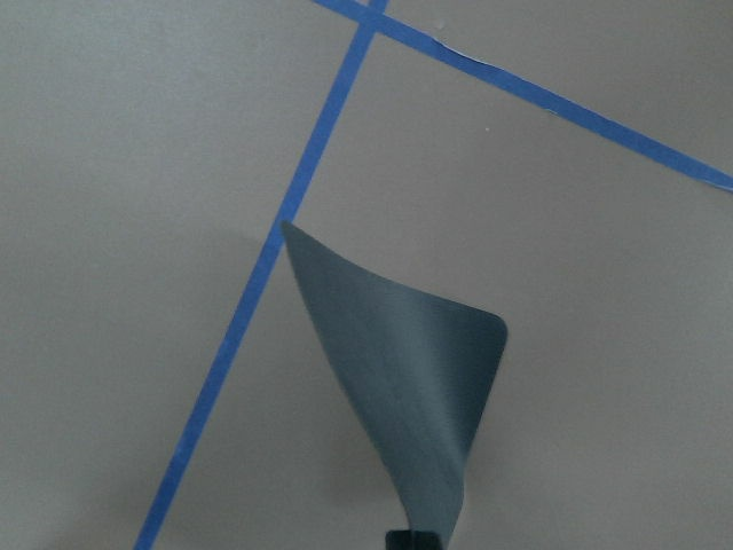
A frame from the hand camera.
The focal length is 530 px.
Measured in 3D, the distance from point x=176, y=338 to point x=708, y=402 is 303 mm.
Point x=191, y=135 sits 298 mm from the camera.
Looking through the camera, point x=708, y=402 is about 295 mm away.
The picture puts point x=613, y=76 at a depth of 290 mm.
Point x=16, y=398 appears at a camera distance of 309 mm.
In camera coordinates, point x=176, y=338 has a depth of 304 mm.
In this image, the depth of point x=679, y=140 is roughly 290 mm.
Measured point to point, point x=613, y=76 and point x=679, y=140 are 51 mm apart.
